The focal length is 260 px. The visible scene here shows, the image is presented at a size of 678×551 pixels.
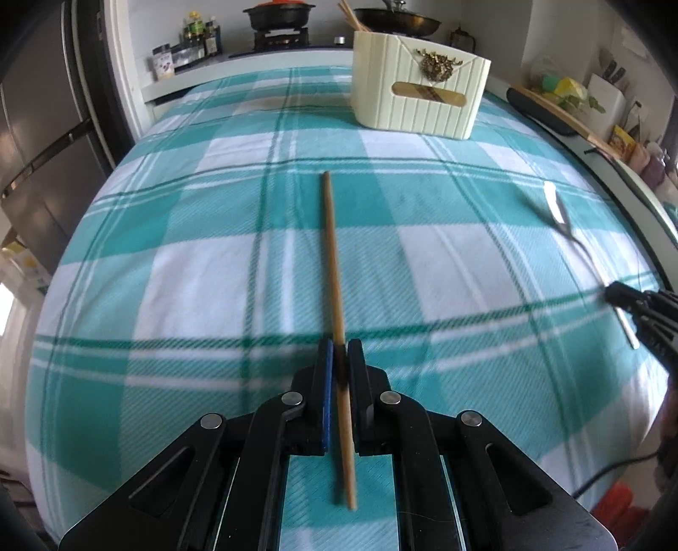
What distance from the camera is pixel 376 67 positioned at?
213 mm

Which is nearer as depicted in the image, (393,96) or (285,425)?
(285,425)

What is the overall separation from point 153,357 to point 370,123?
315 millimetres

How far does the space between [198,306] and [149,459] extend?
94 mm

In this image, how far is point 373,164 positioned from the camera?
0.227 metres

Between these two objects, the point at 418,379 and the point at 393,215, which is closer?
the point at 418,379

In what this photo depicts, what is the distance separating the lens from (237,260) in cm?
15.8

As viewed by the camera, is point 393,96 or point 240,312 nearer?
point 240,312

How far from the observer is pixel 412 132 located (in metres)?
0.280

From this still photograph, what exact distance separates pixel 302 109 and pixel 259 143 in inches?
4.76

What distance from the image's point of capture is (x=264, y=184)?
0.203 meters

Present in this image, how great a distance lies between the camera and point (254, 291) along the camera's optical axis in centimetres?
14.5

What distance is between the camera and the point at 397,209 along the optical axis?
0.191 metres

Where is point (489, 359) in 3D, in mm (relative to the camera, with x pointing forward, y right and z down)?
(124, 85, 44)

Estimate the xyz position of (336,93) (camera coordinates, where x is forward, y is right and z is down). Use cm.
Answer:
(37.3, -0.1, -32.7)

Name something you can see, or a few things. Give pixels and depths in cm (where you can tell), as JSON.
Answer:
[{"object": "wok", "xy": [398, 21]}, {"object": "wooden board", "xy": [571, 121]}, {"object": "spoon", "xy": [557, 209], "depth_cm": 19.6}, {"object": "cream ribbed utensil holder", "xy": [419, 98], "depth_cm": 24.1}, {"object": "red lid", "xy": [278, 1]}, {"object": "steel fridge", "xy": [38, 126]}]

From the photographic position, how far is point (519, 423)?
3.95 inches

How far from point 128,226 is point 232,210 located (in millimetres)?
108
